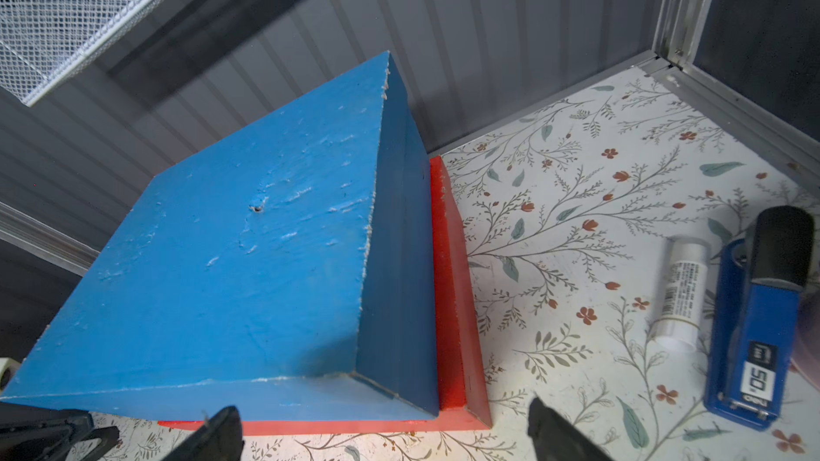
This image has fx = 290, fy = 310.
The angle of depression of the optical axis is 45°.
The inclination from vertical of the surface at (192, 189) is 88°.
